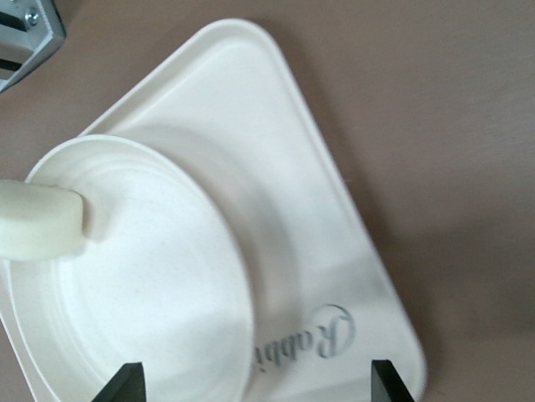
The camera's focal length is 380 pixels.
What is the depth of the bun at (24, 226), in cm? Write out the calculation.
True size ≈ 4.9 cm
Opposite edges: (24, 183), (24, 260)
Apparent size = 260 - 183 = 77 px
Distance from the camera = focal length · true size / apparent size = 380 · 4.9 / 77 = 24.2 cm
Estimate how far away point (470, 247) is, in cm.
17.5
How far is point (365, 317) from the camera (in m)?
0.198
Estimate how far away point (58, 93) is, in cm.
26.9
